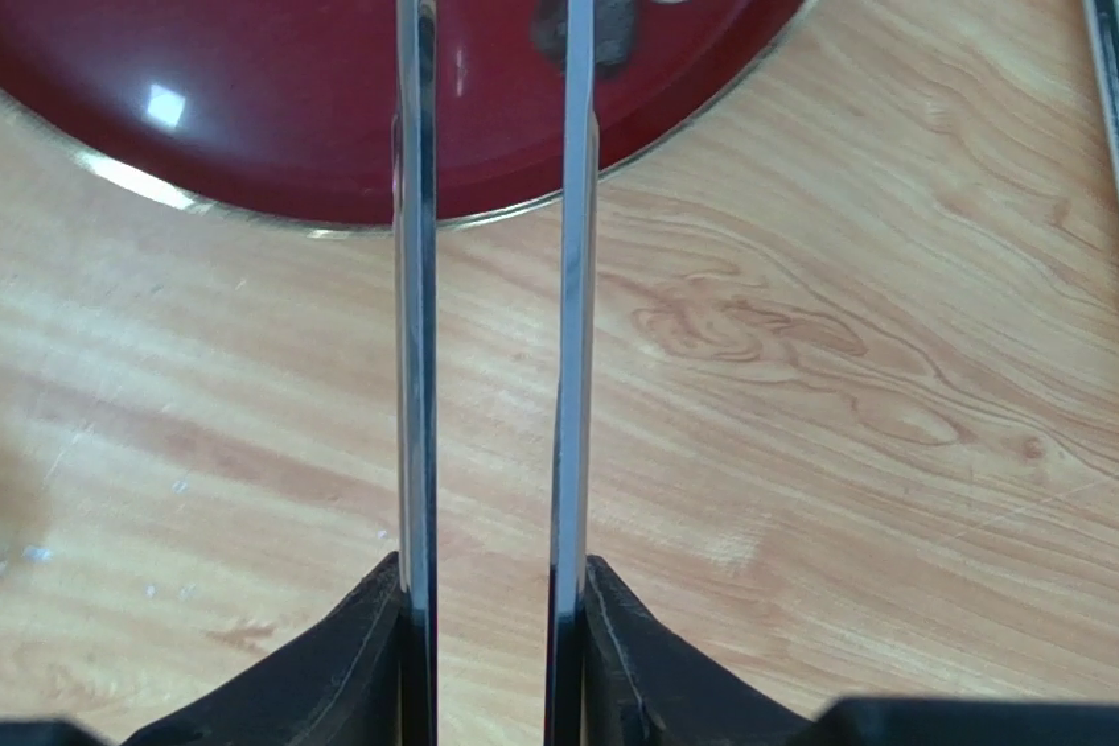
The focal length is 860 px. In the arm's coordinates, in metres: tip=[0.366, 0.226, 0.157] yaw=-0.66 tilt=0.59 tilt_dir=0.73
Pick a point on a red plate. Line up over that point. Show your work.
Red plate: pixel (229, 94)
Going straight down, the gripper lands at: (441, 401)
Offset right in the image ≈ -0.059 m
Offset up in the image ≈ 0.092 m
Image right, in the arm's axes = (cos(yaw), sin(yaw)) = (cos(-0.66), sin(-0.66)) = (0.790, -0.613)
Image up, in the arm's axes = (-sin(yaw), cos(yaw)) = (0.613, 0.790)
Move = offset right · image right + offset up · image up = -0.059 · (0.790, -0.613) + 0.092 · (0.613, 0.790) = (0.010, 0.109) m
Target = tip + move = (0.366, 0.226) + (0.010, 0.109) = (0.376, 0.335) m
Distance to move = √(0.010² + 0.109²) = 0.109 m
Lined up before moving (within 0.02 m)? 0.109 ≥ 0.02, so no
